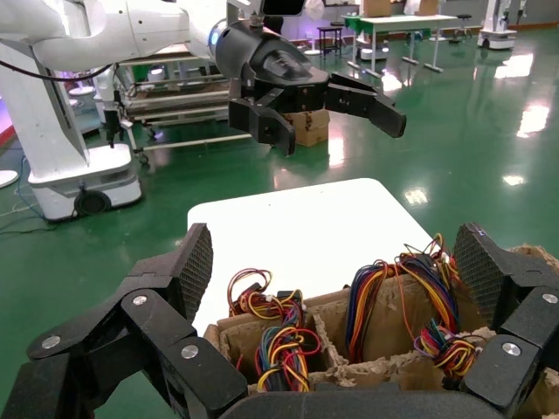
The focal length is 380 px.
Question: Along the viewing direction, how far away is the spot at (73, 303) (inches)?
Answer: Depth: 65.2 inches.

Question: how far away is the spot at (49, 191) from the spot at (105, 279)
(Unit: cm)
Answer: Just about 70.3 centimeters.

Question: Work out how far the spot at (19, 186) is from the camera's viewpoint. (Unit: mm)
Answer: Approximately 2618 millimeters.

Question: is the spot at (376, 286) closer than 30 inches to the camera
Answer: yep

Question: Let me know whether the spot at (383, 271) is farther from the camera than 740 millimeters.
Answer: nope

